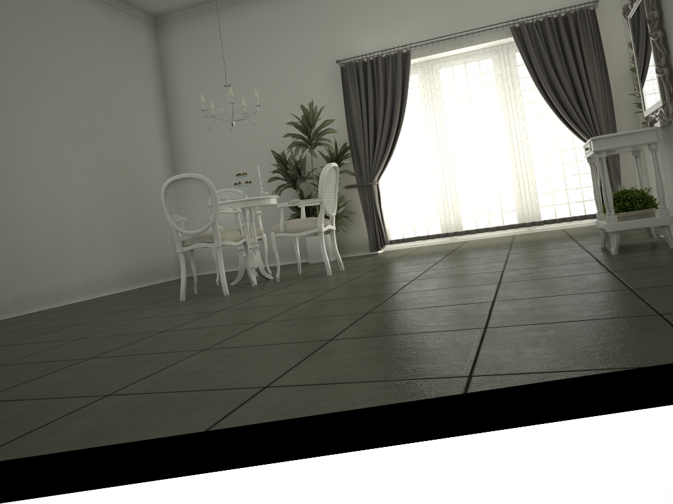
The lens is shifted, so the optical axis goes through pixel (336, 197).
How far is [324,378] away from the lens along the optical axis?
5.81 ft

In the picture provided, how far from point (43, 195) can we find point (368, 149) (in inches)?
154

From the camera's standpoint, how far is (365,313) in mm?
2906

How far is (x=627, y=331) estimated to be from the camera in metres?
1.82

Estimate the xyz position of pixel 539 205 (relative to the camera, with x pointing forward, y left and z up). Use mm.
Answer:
(7132, -2492, -97)

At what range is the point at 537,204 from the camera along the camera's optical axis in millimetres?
7137

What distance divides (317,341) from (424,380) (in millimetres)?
824

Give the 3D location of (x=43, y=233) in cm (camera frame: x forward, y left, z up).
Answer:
(631, 319, -39)

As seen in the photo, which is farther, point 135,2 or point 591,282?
point 135,2

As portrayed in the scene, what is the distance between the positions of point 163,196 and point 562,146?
4765 mm

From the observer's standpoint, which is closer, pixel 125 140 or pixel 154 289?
pixel 154 289

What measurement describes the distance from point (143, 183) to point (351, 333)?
637cm

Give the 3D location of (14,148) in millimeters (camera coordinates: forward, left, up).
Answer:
(6120, 3400, 513)

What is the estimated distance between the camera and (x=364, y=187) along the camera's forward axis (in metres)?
7.68

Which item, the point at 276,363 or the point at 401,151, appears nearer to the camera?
the point at 276,363

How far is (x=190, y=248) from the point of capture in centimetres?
496

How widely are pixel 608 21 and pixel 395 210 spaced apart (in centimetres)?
347

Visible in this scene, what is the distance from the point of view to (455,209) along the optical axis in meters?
7.47

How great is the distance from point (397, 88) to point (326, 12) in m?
1.60

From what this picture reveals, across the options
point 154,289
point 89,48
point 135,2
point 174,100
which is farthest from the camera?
point 174,100

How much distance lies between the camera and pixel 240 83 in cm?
852

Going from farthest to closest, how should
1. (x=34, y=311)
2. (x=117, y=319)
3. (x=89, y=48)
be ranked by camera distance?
(x=89, y=48)
(x=34, y=311)
(x=117, y=319)

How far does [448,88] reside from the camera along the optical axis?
756 cm
